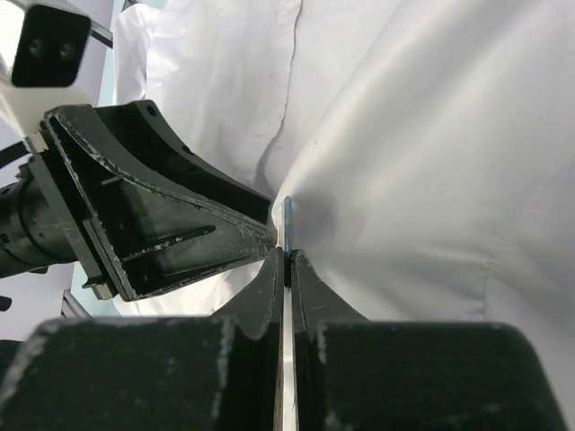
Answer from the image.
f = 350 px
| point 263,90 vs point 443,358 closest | point 443,358 |
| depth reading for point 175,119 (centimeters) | 34.5 |
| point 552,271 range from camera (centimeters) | 11.1 |
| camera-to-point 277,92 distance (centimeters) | 24.4 |
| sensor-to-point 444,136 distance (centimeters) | 13.4 |
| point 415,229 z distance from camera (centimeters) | 14.2 |
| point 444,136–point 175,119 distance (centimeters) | 28.0 |
